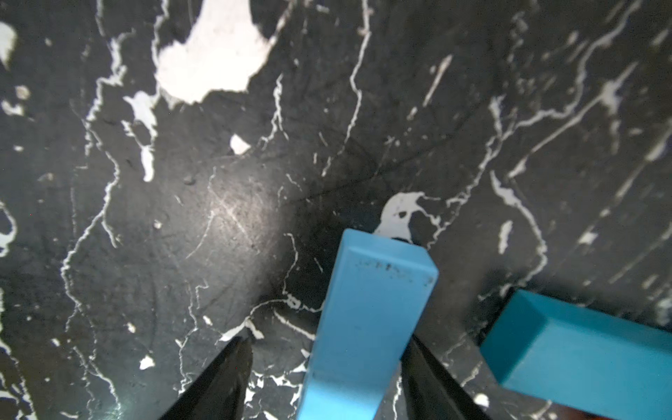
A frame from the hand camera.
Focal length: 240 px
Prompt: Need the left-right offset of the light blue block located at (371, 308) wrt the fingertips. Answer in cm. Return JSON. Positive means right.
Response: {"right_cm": 1.3}

